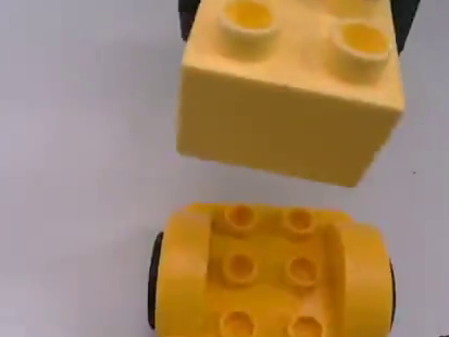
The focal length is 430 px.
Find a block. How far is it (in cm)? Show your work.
Location: (288, 78)
Endpoints: (187, 42), (401, 83)
Apparent span = √((401 − 187)² + (83 − 42)²) = 218 px
True span ≈ 3.2 cm
Depth = focal length × true span / apparent span = 430 × 3.2 / 218 = 6.3 cm
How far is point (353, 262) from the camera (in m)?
0.10
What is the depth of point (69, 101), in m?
0.18
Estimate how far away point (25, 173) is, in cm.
15.7
